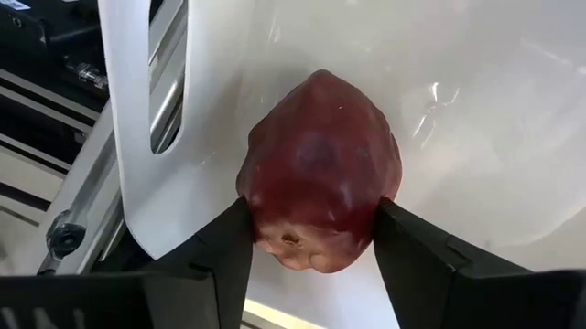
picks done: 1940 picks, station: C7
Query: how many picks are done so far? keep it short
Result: 1940 picks
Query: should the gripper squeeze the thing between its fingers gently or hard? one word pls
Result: Gently
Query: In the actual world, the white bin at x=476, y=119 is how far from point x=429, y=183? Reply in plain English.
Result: A straight line from the white bin at x=476, y=119 to point x=429, y=183 would be 3.7 cm long.
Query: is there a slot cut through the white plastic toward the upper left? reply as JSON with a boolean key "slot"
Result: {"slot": true}
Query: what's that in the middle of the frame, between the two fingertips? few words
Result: a lumpy, shiny dark red fruit-like object
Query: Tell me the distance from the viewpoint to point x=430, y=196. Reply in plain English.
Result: In this image, the depth of point x=430, y=196 is roughly 15.0 cm.
